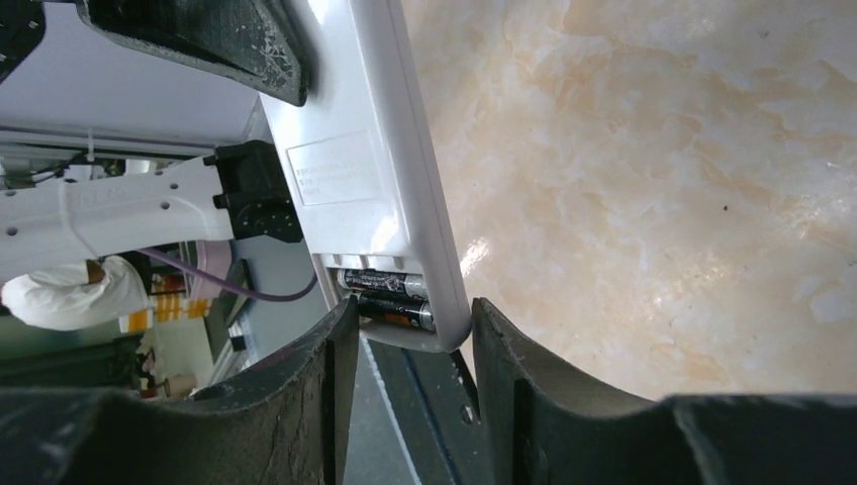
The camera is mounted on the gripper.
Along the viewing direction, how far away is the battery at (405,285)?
12.7 cm
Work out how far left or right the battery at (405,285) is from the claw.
0.3 cm left
